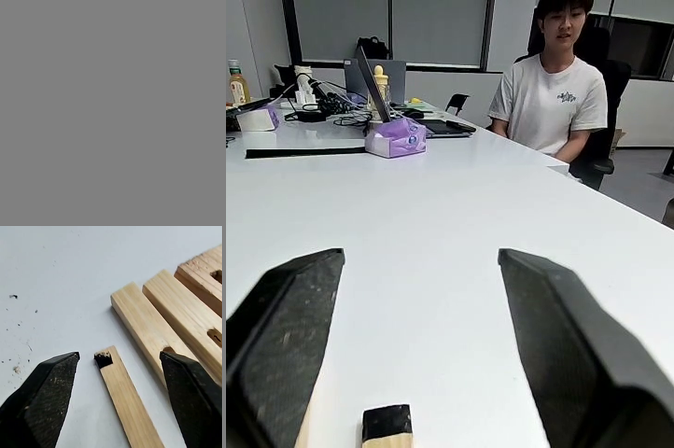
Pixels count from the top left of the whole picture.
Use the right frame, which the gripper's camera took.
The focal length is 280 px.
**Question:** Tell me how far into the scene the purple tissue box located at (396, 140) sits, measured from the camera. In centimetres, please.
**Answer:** approx. 61.1 centimetres

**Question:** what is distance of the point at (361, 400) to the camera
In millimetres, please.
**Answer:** approx. 151 millimetres

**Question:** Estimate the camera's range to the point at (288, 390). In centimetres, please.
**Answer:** approx. 5.9 centimetres

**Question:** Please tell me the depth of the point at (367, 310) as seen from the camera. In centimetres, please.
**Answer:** approx. 21.4 centimetres

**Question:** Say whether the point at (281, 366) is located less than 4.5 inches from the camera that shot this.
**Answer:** yes

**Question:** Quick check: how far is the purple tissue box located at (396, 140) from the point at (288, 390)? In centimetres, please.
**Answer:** approx. 59.8 centimetres

